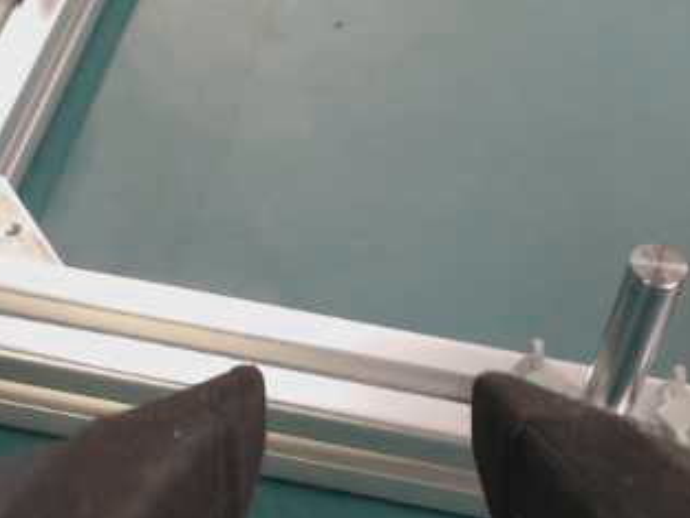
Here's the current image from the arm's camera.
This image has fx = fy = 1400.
Tell me how far it is between the point at (508, 362) and the point at (576, 243).
[A] 5.4 cm
[B] 7.9 cm
Answer: [B]
Given the point at (508, 362) and the point at (203, 241), return the one closer to the camera.
[A] the point at (203, 241)
[B] the point at (508, 362)
Answer: [B]
Need depth of the point at (587, 51) from the camera.
[A] 16.3 cm
[B] 23.1 cm
[C] 46.5 cm
[D] 32.8 cm
Answer: [C]
Quick one: the point at (488, 5) or the point at (234, 186), which is farther out from the camera?
[A] the point at (234, 186)
[B] the point at (488, 5)
Answer: [B]
Estimate how far from the lens the point at (576, 243) is.
[A] 40.8 cm
[B] 84.7 cm
Answer: [A]
Does the point at (285, 80) fall at a range of less than 20 cm from the camera?
[A] No
[B] Yes
Answer: [A]
